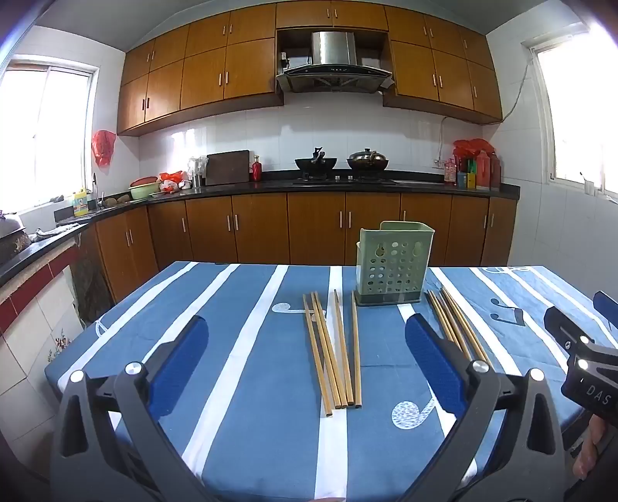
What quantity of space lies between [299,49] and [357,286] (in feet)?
7.28

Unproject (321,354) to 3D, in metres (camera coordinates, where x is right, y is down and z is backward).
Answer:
(0.019, 0.140, -0.302)

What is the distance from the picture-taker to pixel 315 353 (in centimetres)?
29.8

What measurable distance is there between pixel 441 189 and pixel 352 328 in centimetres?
148.8

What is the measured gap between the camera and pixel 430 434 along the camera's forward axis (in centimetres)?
16.3

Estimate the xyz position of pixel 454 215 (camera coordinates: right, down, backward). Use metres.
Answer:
(1.056, -0.265, -1.468)

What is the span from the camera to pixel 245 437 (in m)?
0.18

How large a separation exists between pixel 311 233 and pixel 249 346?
1280 mm

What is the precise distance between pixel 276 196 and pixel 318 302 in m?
1.18

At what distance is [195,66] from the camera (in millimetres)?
1330

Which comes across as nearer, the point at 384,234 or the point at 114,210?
the point at 384,234

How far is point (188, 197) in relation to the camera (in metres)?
1.51

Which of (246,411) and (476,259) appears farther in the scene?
(476,259)

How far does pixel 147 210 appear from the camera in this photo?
1.54 metres

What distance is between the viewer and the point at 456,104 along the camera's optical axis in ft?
4.47

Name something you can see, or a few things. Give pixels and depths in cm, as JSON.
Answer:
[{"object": "green perforated utensil holder", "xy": [392, 266], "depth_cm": 38.9}, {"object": "worktop", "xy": [240, 348], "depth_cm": 31.0}, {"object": "range hood", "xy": [333, 62], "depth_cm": 137.6}]

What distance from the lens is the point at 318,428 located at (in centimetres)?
19.1

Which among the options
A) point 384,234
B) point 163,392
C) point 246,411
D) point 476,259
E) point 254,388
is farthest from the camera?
point 476,259
